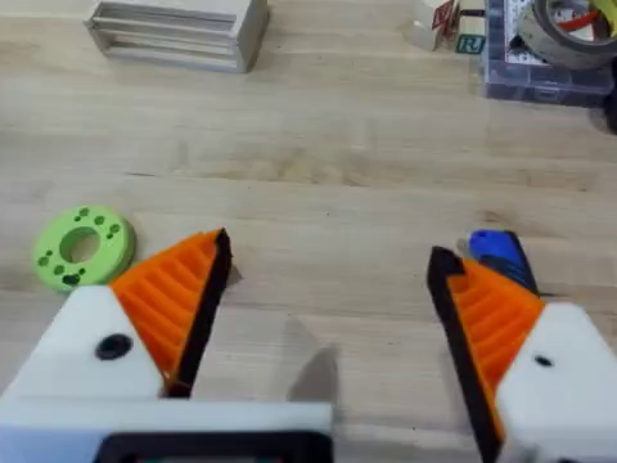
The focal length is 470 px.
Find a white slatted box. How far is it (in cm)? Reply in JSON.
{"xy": [176, 26], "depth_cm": 54.5}
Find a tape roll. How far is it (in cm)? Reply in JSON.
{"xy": [576, 26], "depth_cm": 51.5}
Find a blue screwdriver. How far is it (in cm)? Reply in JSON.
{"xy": [499, 251], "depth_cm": 40.8}
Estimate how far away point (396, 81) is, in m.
0.543
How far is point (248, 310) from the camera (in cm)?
42.8
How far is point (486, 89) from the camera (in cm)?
51.8
